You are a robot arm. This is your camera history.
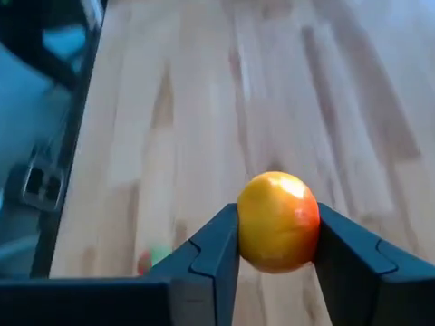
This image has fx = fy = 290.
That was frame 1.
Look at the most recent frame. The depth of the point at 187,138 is 14.2 in.
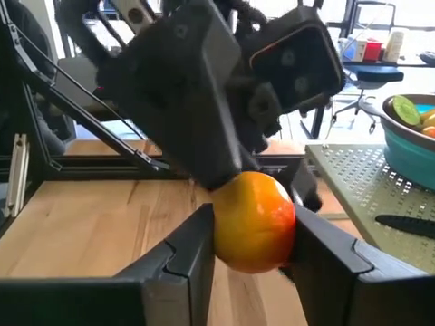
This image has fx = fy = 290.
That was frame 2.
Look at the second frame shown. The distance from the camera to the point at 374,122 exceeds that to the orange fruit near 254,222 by 116.0 in.
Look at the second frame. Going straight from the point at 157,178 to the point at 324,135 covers 95.7 in.
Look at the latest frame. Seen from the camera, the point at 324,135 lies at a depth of 108.7 in.
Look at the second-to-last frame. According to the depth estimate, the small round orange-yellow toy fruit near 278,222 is 3.4 in from the camera.
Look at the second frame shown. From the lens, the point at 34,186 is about 23.2 in away.
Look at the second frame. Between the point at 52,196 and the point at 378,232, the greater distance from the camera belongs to the point at 52,196.
